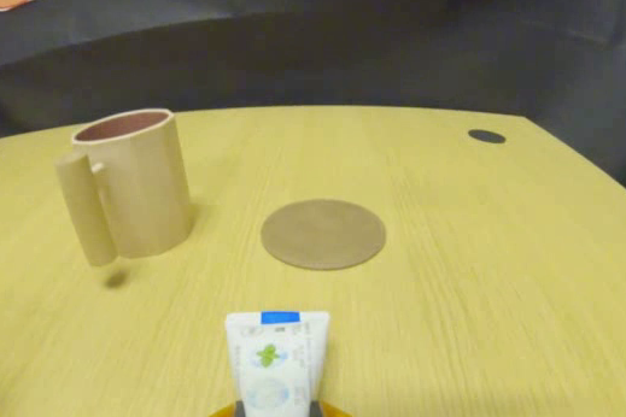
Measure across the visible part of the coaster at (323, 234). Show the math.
Actual size ~ 9.0 cm
Edges: (261, 234), (386, 234)
Size in the image = 386 - 261 = 125 px
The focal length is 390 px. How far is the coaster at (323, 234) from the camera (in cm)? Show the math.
Distance from the camera = focal length * actual size / size in the image = 390 * 9.0 / 125 = 28.1 cm
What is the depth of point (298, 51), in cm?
52.8
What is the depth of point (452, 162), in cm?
37.1
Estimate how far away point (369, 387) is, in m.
0.170
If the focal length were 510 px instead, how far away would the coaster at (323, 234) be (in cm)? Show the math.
Distance from the camera = focal length * actual size / size in the image = 510 * 9.0 / 125 = 36.7 cm
